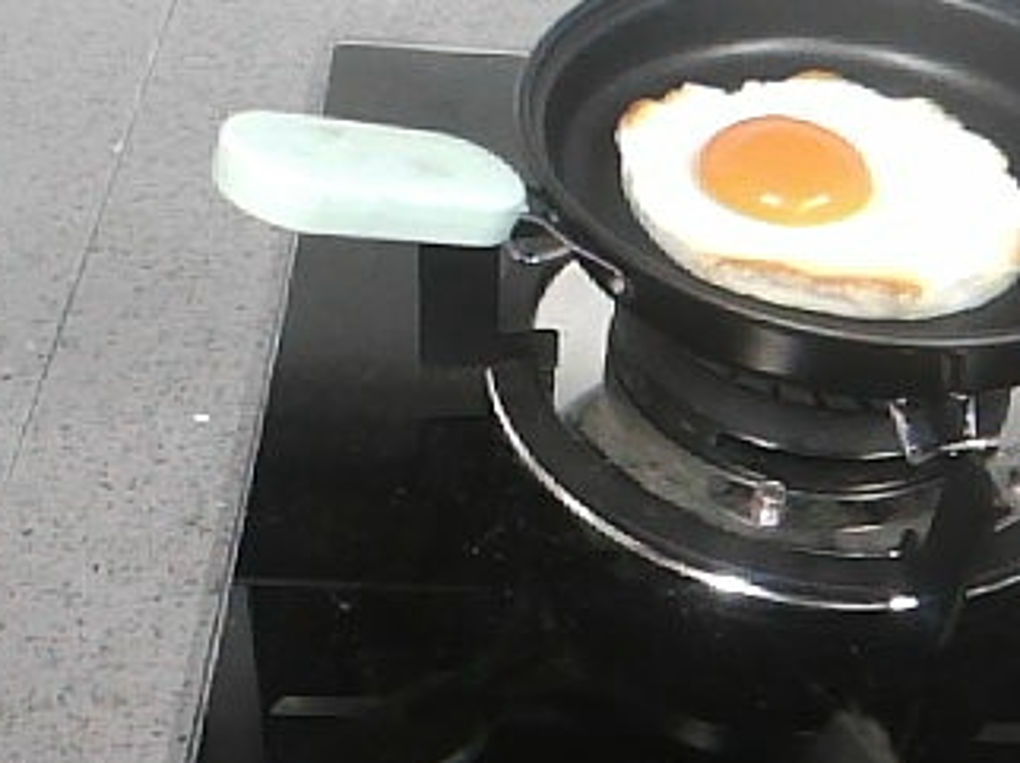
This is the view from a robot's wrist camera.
If this image were mirrored top-to-bottom, would the pale green handle seen at [334, 178] then be to the right or left of the fried egg seen at [822, 194]?
=> left
If the photo were rotated 180 degrees, which side of the fried egg seen at [822, 194] would the pale green handle seen at [334, 178] be on, right or left?
=> right
